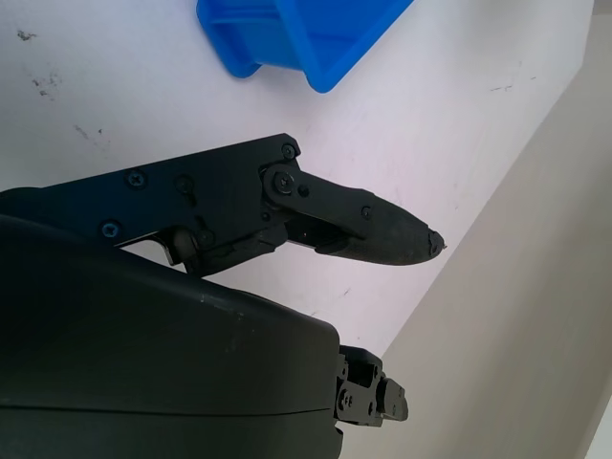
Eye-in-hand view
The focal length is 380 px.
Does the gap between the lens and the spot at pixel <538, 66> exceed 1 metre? no
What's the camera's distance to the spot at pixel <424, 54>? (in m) 0.360 metres
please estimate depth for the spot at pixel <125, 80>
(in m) 0.184 metres
